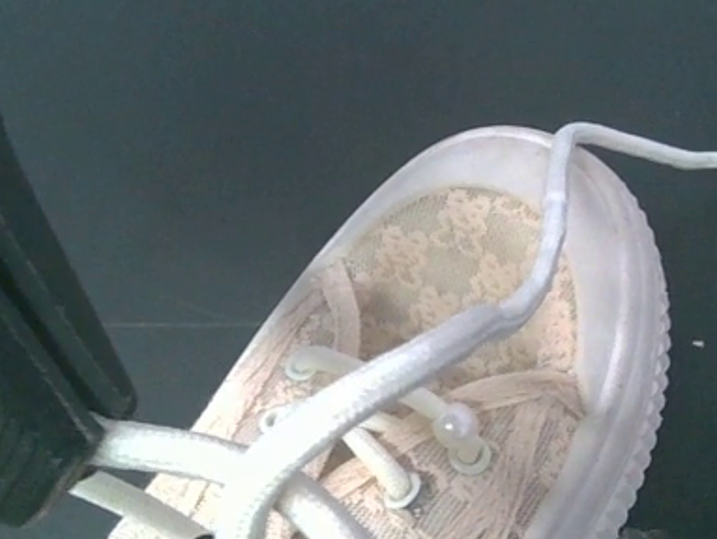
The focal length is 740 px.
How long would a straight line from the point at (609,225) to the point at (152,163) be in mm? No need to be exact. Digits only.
193
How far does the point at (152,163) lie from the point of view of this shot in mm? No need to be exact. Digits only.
298
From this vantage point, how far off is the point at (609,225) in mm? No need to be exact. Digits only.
169
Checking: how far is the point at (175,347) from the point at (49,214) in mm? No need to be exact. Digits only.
94
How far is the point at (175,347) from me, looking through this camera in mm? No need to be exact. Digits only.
248
